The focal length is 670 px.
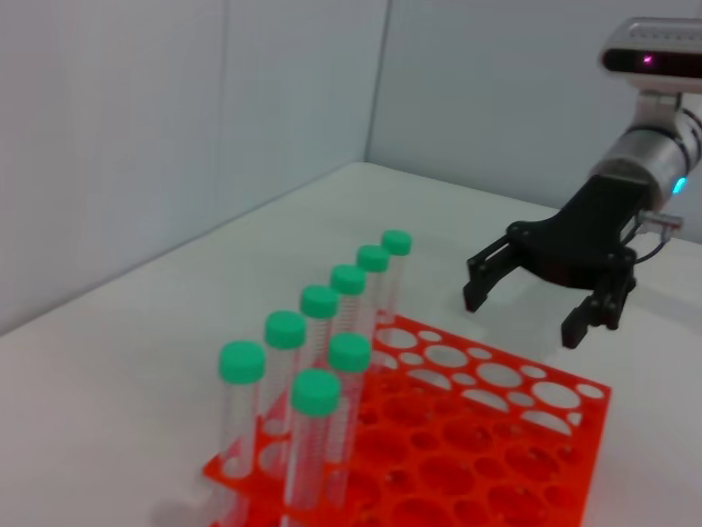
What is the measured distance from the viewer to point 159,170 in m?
0.601

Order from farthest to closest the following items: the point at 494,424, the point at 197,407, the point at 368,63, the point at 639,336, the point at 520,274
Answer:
the point at 368,63, the point at 520,274, the point at 639,336, the point at 197,407, the point at 494,424

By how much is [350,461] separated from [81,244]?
31.1 centimetres

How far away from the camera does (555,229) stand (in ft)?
1.581

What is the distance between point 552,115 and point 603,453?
554 millimetres

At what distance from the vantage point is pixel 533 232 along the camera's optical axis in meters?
0.485

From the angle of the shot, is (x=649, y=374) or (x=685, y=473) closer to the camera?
(x=685, y=473)

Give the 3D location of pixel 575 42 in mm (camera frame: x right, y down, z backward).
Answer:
(283, -278, -864)

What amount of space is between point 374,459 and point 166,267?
33.0cm

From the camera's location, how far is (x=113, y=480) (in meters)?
0.378

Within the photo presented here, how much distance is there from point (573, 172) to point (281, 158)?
399 millimetres

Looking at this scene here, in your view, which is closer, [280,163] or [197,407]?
[197,407]

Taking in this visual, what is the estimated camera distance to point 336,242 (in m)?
0.722

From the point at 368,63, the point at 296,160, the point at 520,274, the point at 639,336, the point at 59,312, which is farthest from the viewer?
the point at 368,63

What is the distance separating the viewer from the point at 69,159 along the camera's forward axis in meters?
0.505

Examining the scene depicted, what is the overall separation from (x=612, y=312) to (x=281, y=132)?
456mm

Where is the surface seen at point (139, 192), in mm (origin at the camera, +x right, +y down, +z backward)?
(-183, -61, -586)

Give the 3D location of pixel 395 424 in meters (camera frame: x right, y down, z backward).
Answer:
(0.025, 0.090, -0.381)

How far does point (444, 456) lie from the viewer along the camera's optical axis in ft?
1.184

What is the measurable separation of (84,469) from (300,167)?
1.729ft

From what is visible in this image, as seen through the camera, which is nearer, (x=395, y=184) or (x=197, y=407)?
(x=197, y=407)

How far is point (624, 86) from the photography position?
0.857 m

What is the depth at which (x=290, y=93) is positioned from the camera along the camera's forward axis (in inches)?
30.34
